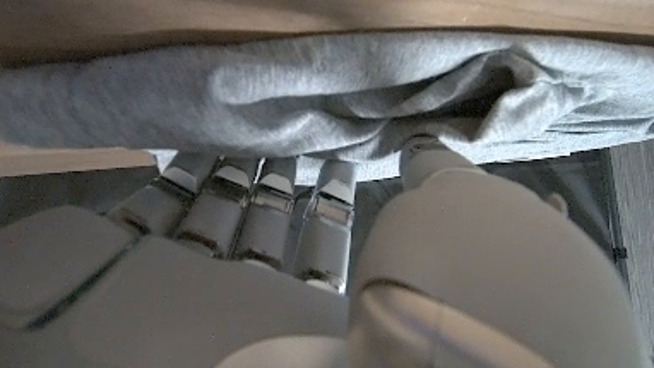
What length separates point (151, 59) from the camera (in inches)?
3.31

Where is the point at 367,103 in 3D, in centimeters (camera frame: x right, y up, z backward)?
(1.1, 2.2, -11.1)

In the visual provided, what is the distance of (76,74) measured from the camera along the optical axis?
0.085 meters

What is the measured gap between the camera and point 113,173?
44.5 centimetres

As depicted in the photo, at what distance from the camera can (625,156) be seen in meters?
1.660

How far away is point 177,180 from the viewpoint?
4.05 inches

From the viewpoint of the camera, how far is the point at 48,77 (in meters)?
0.085

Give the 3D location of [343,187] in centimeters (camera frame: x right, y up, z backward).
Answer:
(0.5, -0.1, -12.4)

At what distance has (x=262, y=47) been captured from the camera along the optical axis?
8.9cm

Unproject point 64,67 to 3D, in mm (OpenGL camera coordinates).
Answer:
(-64, 26, -86)

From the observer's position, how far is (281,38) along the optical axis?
92mm

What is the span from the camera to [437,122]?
126 mm
